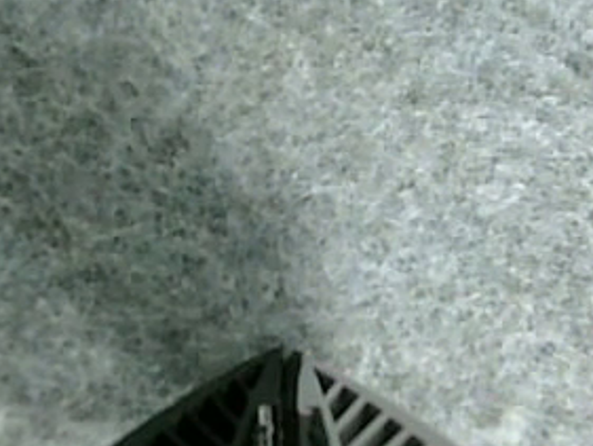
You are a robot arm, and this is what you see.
(1) Estimate how far from the lens point [461, 212] is. Use cm. A rough figure will do.
Solution: 13
(2) In this picture, how far from the camera is point [513, 22] (cm)? A rough figure will do.
Solution: 13
(3) does point [522, 265] exceed 7.1 cm in distance from the camera
Solution: yes
(4) Give the depth of point [528, 22] relative to the camera. Use cm. A rough figure will do.
Solution: 13
(5) please estimate depth for point [442, 381]
Use cm. A rough figure will do.
Solution: 13
(6) Say the depth of point [49, 58]. Use cm. A rough figure will do.
Solution: 12
